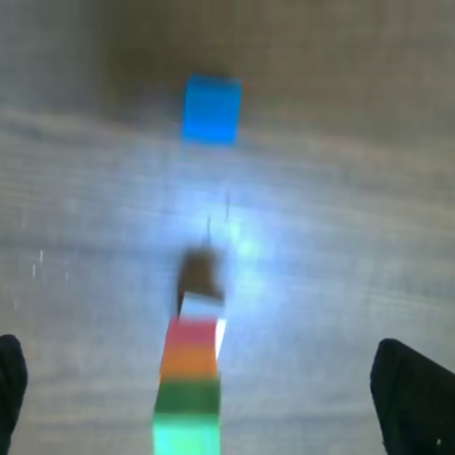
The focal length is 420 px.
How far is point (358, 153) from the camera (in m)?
0.23
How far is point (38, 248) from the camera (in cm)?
25.1
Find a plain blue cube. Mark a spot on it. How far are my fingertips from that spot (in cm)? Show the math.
Where the fingertips would meet: pixel (199, 359), depth ≈ 9.9 cm
Plain blue cube: pixel (215, 92), depth ≈ 19.3 cm
Ahead = object depth - fingertip depth = 19.3 - 9.9 = 9.4 cm
Right of the fingertips ≈ 0.8 cm
Down from the fingertips ≈ -9.5 cm
Straight-line distance = √(ahead² + right² + down²) = √(9.4² + 0.8² + (-9.5)²) = 13.4 cm
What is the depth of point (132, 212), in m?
0.24
